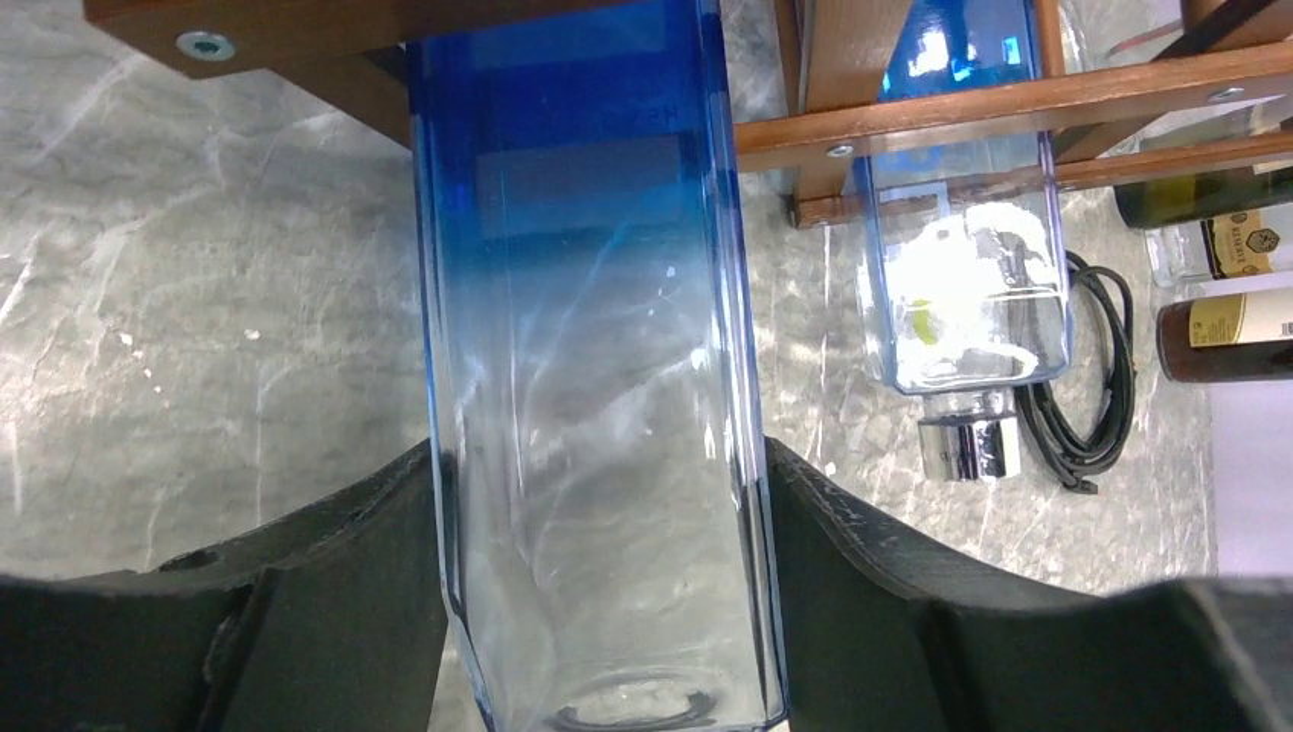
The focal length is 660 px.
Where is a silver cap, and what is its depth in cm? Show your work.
Position in the image: (967, 443)
Opposite edges: (967, 417), (972, 479)
Apparent size = sqrt((972 - 967)**2 + (479 - 417)**2) = 62 px
Physical size ~ 2.3 cm
Distance from the camera = focal length * physical size / apparent size = 660 * 2.3 / 62 = 24.5 cm
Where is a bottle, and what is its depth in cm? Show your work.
Position in the image: (1223, 334)
Opposite edges: (1224, 295), (1227, 379)
Apparent size = sqrt((1227 - 1224)**2 + (379 - 295)**2) = 84 px
Physical size ~ 7.1 cm
Distance from the camera = focal length * physical size / apparent size = 660 * 7.1 / 84 = 55.8 cm
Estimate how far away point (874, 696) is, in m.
0.073
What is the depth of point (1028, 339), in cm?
22.5
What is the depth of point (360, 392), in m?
0.189
